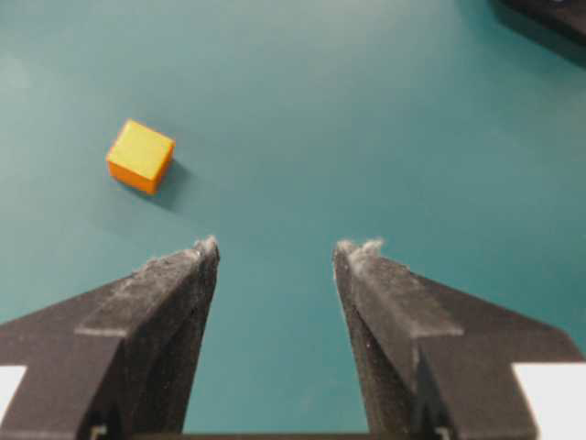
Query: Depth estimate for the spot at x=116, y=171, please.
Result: Its depth is about 0.307 metres.
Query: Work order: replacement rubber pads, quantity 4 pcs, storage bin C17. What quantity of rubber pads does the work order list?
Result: 4 pcs
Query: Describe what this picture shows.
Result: Two dark gripper fingers reach over a teal surface with a small yellow-orange block on it, and part of a black object shows in the top right corner.
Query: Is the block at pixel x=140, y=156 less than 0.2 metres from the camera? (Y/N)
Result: N
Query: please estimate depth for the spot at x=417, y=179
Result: Roughly 0.365 metres.
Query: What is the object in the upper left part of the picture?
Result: It is a small yellow-orange block.
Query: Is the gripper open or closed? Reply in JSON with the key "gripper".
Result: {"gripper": "open"}
